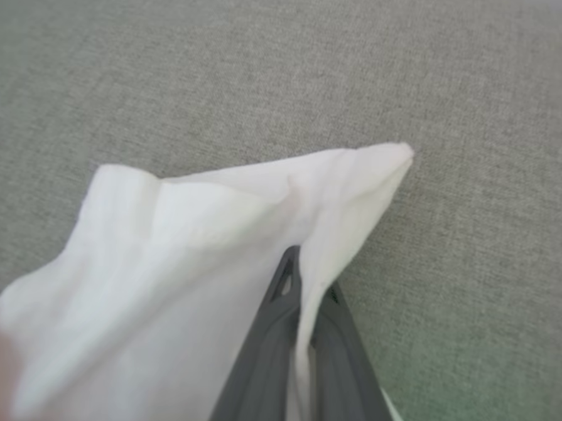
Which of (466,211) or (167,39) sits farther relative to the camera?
(167,39)

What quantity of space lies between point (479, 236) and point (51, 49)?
213 mm

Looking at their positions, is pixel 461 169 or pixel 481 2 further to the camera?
pixel 481 2

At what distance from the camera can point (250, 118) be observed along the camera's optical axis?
0.13 m

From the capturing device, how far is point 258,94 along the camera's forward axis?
135mm

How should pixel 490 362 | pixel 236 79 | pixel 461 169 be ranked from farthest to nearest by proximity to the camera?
pixel 236 79
pixel 461 169
pixel 490 362

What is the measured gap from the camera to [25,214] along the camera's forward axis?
0.423ft

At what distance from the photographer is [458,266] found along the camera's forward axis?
0.340ft

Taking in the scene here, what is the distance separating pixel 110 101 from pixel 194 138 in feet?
0.15

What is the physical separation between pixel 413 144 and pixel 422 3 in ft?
0.28

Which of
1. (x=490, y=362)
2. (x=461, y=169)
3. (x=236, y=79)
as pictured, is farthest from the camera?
(x=236, y=79)

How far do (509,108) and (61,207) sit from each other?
189 millimetres

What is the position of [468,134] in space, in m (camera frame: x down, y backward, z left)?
(-0.031, -0.119, -0.076)

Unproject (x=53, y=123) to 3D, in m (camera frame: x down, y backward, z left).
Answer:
(-0.039, -0.141, 0.101)

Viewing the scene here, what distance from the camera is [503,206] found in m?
0.11

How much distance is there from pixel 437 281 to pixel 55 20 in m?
0.22

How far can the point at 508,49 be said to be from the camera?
0.435 feet

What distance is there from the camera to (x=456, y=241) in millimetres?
106

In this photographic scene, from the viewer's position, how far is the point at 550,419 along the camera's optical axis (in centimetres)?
8.7

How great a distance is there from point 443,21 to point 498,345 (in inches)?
5.72

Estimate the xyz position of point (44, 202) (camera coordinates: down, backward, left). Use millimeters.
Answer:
(-3, -129, 95)

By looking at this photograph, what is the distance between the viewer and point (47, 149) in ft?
0.45

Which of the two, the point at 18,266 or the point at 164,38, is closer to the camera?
the point at 18,266
